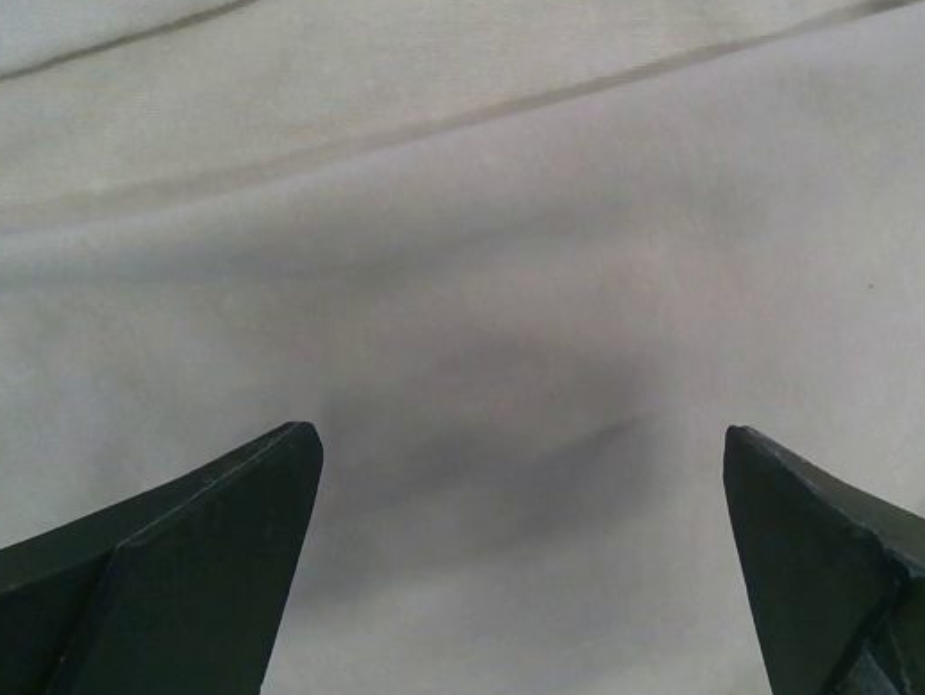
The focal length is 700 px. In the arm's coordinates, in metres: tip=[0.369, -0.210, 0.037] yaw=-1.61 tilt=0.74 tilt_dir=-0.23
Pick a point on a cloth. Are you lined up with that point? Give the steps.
Cloth: pixel (565, 186)
Spot straight below the gripper: (506, 413)
Error right in the picture ≈ 0.014 m
Error up in the picture ≈ 0.056 m
Picture right, in the arm's axes = (cos(yaw), sin(yaw)) = (cos(-1.61), sin(-1.61)) = (-0.039, -0.999)
Picture up, in the arm's axes = (-sin(yaw), cos(yaw)) = (0.999, -0.039)
Move = error right * picture right + error up * picture up = 0.014 * (-0.039, -0.999) + 0.056 * (0.999, -0.039) = (0.055, -0.016) m
New position = tip + move = (0.369, -0.210) + (0.055, -0.016) = (0.424, -0.226) m
Length of the move = sqrt(0.055^2 + (-0.016)^2) = 0.057 m
Lined up (within 0.02 m)? 0.057 >= 0.02, so no
